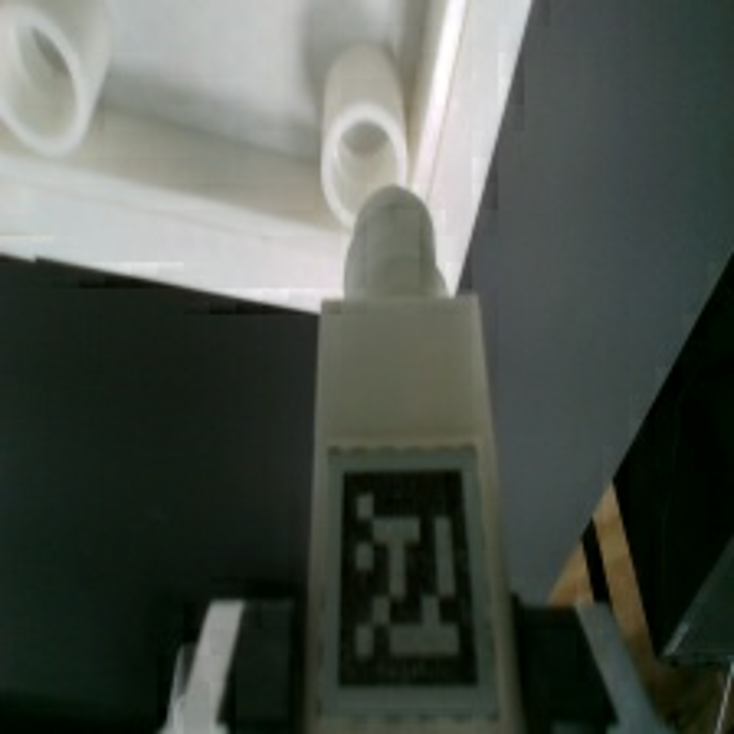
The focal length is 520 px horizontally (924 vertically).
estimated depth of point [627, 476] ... 115 cm
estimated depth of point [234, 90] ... 20 cm
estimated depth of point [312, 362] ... 28 cm
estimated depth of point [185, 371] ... 27 cm
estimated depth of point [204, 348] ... 27 cm
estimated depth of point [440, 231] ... 21 cm
